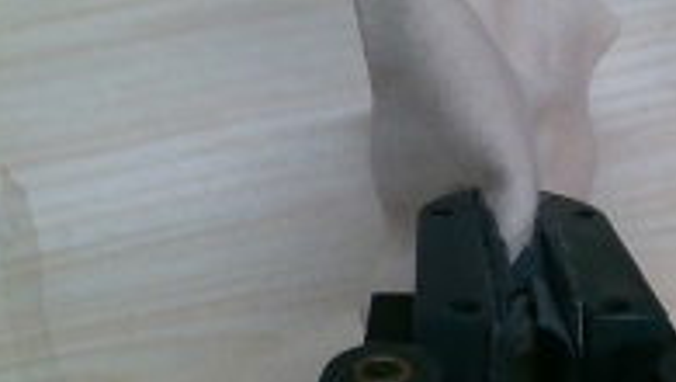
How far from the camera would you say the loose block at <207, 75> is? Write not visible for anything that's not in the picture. not visible
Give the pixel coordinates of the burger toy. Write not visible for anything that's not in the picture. not visible
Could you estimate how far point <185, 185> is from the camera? 20.5cm.
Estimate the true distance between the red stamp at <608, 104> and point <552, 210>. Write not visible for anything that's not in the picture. not visible
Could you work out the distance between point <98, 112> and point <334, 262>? 7.5cm.
